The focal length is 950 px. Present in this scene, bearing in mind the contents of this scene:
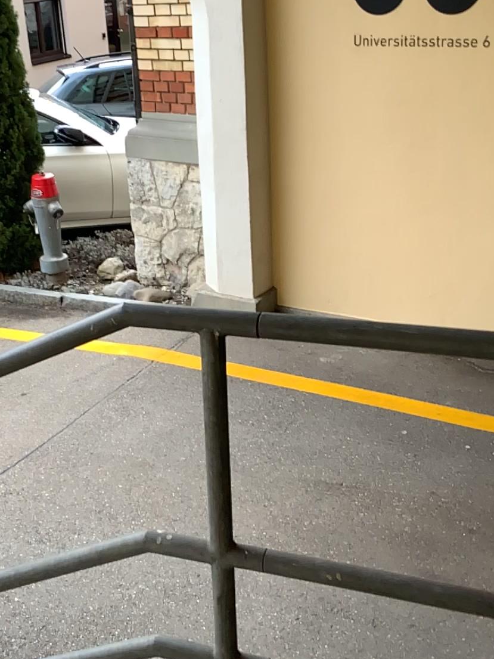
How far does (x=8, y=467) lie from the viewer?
4713 mm

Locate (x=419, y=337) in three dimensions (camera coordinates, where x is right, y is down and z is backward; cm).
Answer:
(24, 1, -136)

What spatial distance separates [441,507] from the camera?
4.22m

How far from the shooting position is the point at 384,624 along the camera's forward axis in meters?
3.50

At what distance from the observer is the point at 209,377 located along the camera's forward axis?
1.55 metres

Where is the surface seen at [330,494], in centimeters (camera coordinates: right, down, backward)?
(38, 76, -439)

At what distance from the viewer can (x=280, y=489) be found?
4.46m

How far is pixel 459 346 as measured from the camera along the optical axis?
1.35 m

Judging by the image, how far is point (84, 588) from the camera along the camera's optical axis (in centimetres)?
375

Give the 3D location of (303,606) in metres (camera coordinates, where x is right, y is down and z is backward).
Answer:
(0.21, 1.05, -3.64)

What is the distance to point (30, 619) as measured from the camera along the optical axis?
3.52 metres

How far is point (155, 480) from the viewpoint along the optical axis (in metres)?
4.56
